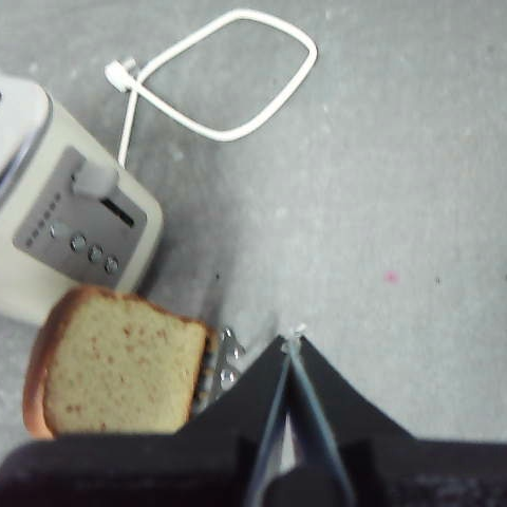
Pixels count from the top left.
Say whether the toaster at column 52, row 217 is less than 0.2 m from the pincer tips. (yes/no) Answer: No.
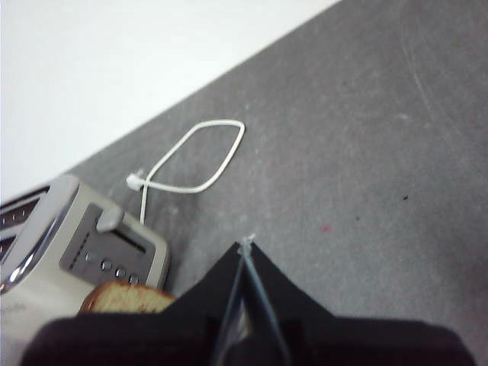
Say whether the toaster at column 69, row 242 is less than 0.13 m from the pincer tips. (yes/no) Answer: No.
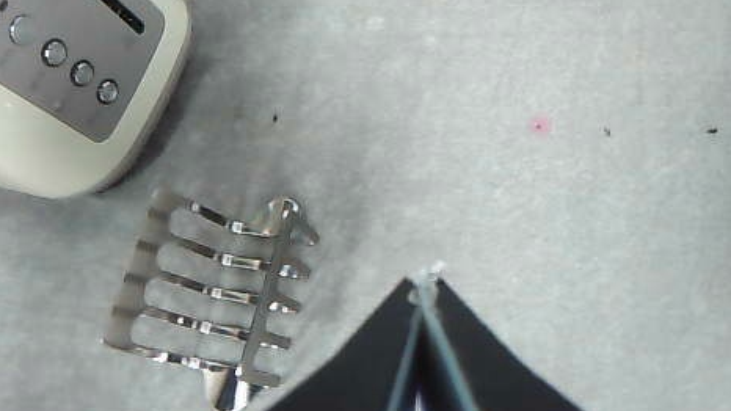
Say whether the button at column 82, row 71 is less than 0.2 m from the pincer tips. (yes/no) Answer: No.
